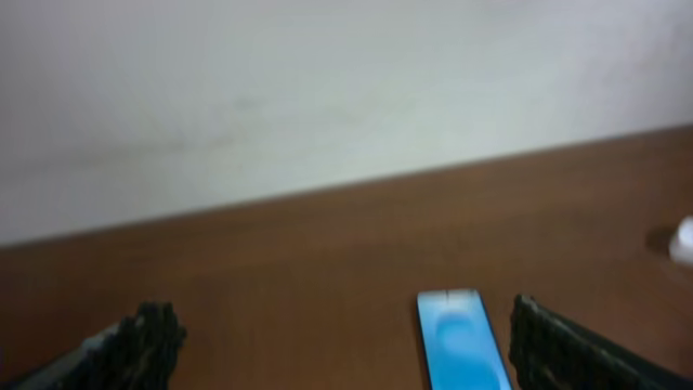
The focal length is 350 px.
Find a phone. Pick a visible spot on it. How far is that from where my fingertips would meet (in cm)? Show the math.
Where the fingertips would meet: at (343, 320), depth ≈ 9.5 cm
Phone: at (462, 355), depth ≈ 35.8 cm
Forward = object depth − fingertip depth = 35.8 − 9.5 = 26.3 cm
Right of the fingertips ≈ 11.9 cm
Down from the fingertips ≈ 13.0 cm
Total distance = √(forward² + right² + down²) = √(26.3² + 11.9² + 13.0²) = 31.7 cm
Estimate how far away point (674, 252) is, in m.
0.436
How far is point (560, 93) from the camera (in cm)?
58.4
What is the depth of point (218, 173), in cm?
56.8
